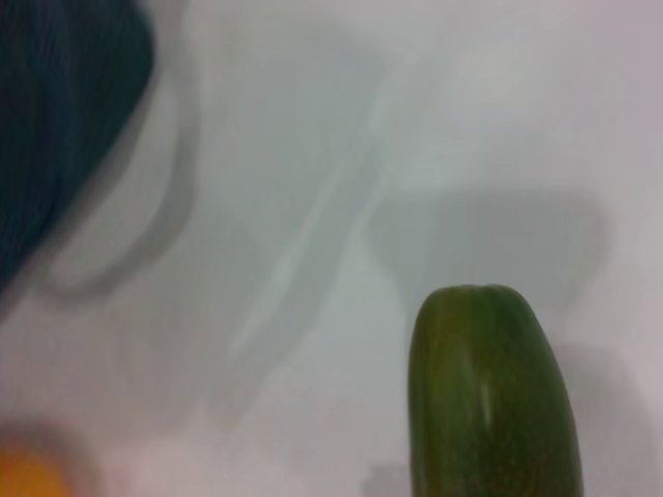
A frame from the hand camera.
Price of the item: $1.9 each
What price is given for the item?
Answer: $1.9 each.
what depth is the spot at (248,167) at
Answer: 30.4 centimeters.
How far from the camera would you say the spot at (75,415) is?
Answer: 28.2 centimeters.
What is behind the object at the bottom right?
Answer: A pale, whitish surface.
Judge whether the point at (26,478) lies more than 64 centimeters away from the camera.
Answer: Nope.
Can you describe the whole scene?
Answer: A smooth, dark green, rounded object that looks like a cucumber or zucchini comes in from the bottom right, over a pale whitish surface with soft shadows. Part of a dark blue object shows at the upper left, and a bit of something orange is in the bottom left corner. Much of the background is blurry.
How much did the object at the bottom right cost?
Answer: The photo doesn't show its price, so I can't tell.
